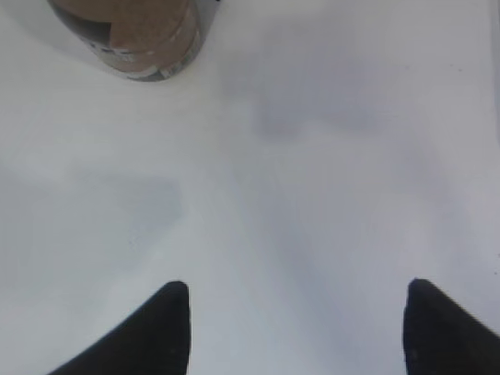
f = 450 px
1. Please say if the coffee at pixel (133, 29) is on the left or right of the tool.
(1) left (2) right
1
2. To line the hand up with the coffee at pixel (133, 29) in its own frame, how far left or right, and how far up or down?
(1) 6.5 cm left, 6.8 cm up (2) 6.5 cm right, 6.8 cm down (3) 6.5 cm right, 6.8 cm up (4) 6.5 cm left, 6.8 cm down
1
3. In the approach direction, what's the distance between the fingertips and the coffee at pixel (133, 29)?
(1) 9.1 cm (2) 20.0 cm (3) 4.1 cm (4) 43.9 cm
1
